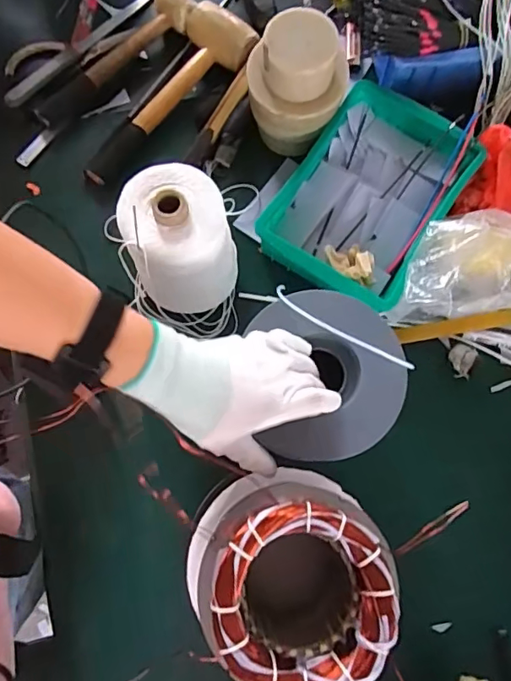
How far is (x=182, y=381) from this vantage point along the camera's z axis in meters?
0.393

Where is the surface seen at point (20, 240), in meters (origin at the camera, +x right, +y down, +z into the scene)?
(-0.158, -0.068, 0.344)

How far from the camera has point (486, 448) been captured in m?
0.599

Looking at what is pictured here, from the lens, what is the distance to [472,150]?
59.4 cm

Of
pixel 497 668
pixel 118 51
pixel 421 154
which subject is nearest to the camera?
pixel 497 668

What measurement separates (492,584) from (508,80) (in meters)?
0.581

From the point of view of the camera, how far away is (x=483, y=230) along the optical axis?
0.510 meters

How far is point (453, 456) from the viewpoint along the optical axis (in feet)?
1.986

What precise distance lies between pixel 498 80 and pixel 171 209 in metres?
0.443

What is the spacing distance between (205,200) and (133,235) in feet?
0.249

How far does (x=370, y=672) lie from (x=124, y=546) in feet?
0.995

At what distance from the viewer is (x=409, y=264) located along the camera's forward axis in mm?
542

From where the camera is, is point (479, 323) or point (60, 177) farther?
point (60, 177)

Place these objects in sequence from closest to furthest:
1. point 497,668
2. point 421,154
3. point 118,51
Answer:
point 497,668
point 421,154
point 118,51

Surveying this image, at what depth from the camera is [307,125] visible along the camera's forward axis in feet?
1.929

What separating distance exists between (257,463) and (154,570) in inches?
8.21

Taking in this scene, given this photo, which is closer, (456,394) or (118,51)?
(456,394)

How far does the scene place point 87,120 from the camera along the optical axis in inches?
27.14

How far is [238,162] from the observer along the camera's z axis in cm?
67.7

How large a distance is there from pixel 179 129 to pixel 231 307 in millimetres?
251

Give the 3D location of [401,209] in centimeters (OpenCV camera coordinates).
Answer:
(17.2, -15.4, 60.5)

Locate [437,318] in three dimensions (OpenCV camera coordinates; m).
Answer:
(0.217, -0.026, 0.616)

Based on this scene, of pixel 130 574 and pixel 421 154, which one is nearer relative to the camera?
pixel 130 574
